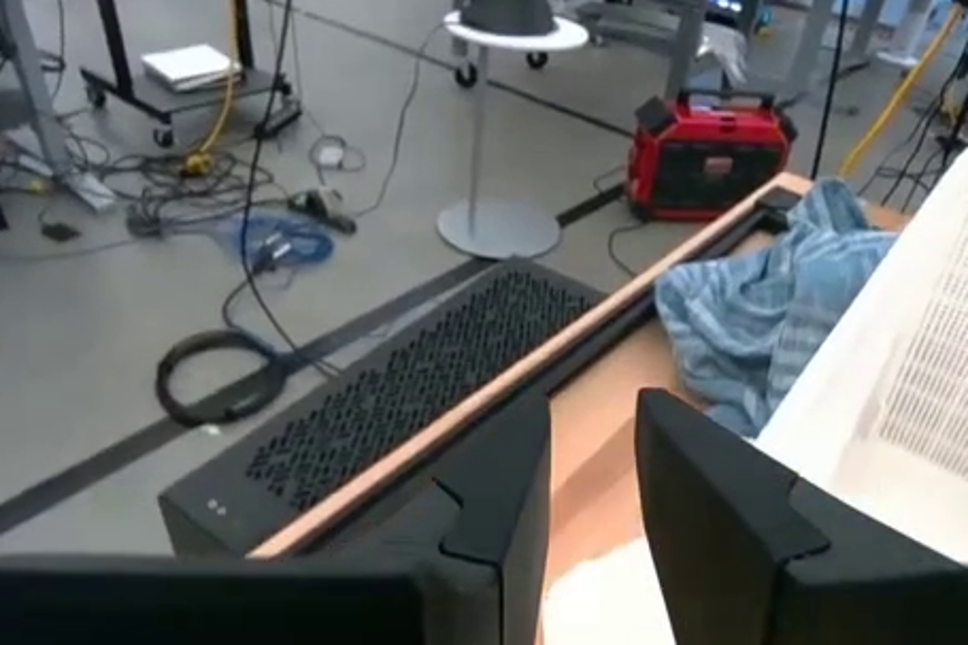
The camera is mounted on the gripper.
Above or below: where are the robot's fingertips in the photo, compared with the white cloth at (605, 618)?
above

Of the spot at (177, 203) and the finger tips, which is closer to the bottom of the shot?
the finger tips

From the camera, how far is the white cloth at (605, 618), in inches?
about 14.3 inches

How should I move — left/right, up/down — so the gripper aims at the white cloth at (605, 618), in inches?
1.0 inches right and 8.8 inches down

